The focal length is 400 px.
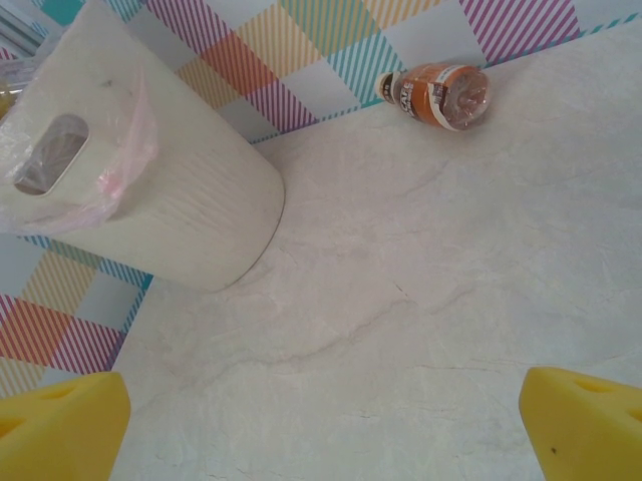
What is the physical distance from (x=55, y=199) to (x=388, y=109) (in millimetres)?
382

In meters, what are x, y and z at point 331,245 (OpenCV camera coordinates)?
(0.017, 0.004, 0.451)

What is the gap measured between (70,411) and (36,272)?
700 mm

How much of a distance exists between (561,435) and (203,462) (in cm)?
43.3

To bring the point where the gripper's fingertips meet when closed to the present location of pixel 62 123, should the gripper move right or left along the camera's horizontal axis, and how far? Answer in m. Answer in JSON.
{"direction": "left", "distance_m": 0.220}

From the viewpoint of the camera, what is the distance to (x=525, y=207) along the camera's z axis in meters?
0.321

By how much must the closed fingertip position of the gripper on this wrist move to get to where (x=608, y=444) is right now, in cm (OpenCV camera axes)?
(4.8, 0.0, -2.6)

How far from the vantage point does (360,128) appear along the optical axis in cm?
51.6

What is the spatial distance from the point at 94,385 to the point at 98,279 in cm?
71.7

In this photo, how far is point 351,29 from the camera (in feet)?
1.483

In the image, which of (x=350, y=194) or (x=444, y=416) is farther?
(x=350, y=194)

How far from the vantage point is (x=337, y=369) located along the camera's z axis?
1.204 feet

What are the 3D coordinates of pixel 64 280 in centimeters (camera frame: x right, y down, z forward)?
(-43.0, 6.5, 66.8)

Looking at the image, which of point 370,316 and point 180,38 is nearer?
point 370,316

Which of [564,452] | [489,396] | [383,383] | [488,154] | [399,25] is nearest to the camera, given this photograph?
[564,452]

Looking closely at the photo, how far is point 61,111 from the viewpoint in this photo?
1.094ft

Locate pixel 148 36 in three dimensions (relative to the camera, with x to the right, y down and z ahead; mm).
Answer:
(-240, -295, 560)

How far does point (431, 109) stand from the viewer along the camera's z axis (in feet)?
1.221

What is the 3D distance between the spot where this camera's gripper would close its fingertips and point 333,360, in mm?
293

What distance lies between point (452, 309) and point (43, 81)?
385 millimetres

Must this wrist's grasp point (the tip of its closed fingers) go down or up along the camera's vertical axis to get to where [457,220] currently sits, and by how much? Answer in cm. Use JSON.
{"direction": "up", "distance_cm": 5.4}

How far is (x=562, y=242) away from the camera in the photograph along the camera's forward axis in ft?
0.953

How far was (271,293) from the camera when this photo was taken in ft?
1.574

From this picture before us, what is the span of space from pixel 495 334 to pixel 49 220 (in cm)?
41.1

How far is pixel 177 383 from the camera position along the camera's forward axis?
1.703ft

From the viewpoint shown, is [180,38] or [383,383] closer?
[383,383]

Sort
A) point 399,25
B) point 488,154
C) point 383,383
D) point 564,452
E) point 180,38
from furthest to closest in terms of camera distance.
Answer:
point 180,38 → point 399,25 → point 488,154 → point 383,383 → point 564,452
